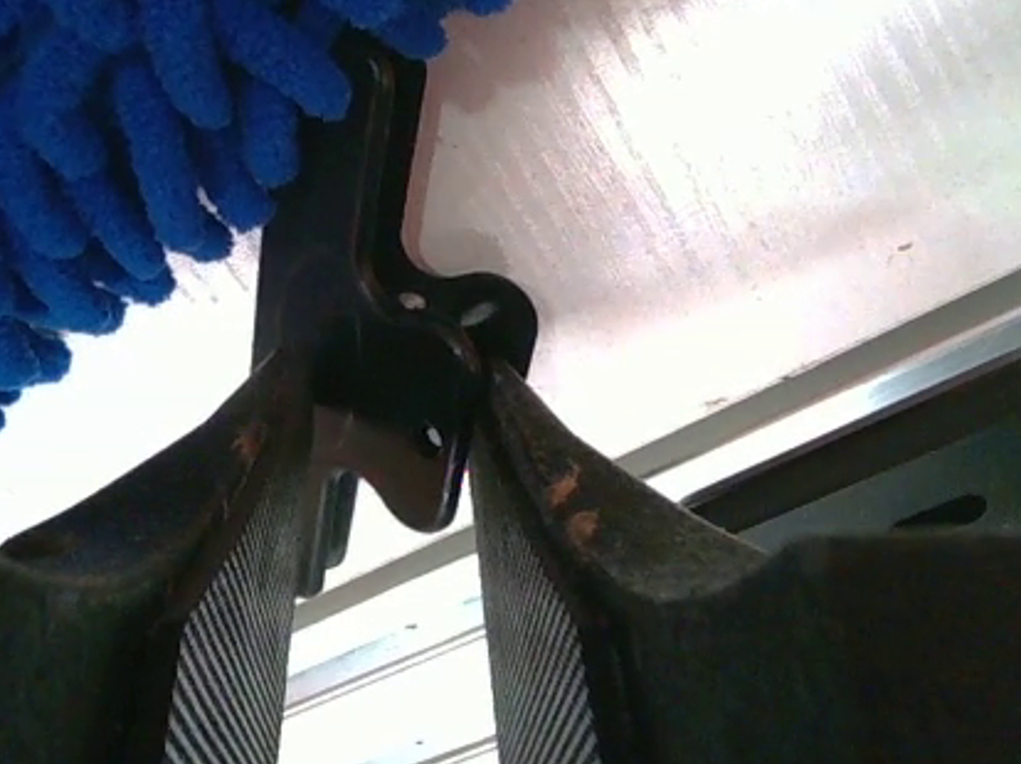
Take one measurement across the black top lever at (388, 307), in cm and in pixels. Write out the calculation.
Physical span ≈ 6.7 cm
Edges: (339, 49), (431, 528)
Span in pixels = √((431 - 339)² + (528 - 49)²) = 488 px
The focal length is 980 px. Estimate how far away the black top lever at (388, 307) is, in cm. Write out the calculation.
Depth = focal length · physical span / span in pixels = 980 · 6.7 / 488 = 13.5 cm
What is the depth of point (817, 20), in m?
0.14
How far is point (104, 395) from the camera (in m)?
0.17
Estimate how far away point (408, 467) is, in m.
0.14
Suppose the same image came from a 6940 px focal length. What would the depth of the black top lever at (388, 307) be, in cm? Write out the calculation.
Depth = focal length · physical span / span in pixels = 6940 · 6.7 / 488 = 95.3 cm
